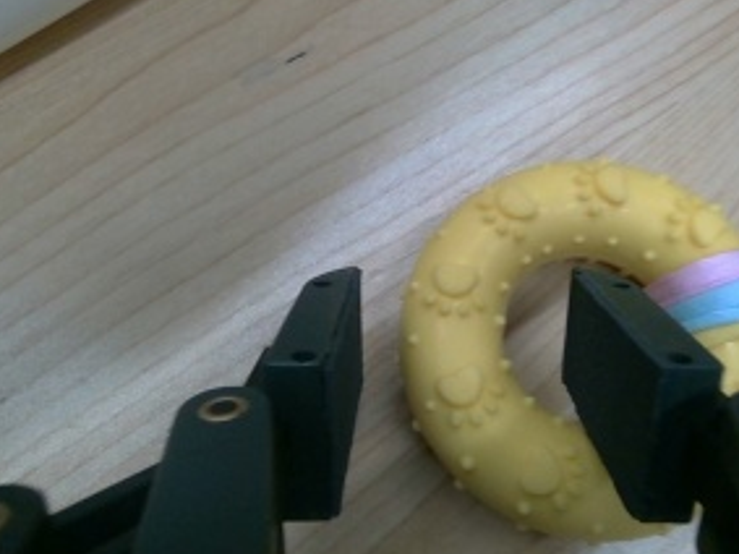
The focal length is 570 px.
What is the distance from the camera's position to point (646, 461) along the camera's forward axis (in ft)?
0.22

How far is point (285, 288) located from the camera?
4.71 inches

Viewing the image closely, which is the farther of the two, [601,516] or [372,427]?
[372,427]

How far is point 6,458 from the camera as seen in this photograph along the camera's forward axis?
4.39 inches

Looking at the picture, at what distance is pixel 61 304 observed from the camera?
0.12 m

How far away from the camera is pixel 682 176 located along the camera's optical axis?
124mm

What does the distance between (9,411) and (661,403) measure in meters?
0.12

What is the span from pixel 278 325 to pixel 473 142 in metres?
0.06

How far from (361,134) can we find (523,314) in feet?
0.18

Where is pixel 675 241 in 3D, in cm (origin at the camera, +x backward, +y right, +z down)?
(-8.8, 4.9, -0.6)

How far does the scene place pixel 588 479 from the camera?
3.10 inches

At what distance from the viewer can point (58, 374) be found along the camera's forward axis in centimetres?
11.6

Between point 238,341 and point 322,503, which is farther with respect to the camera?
point 238,341

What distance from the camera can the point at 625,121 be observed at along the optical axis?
5.08 inches

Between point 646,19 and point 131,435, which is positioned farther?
point 646,19

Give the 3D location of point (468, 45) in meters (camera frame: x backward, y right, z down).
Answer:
(-0.137, 0.024, -0.056)

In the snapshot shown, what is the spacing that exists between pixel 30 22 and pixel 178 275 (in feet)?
0.21

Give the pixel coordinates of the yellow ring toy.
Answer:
(484, 361)
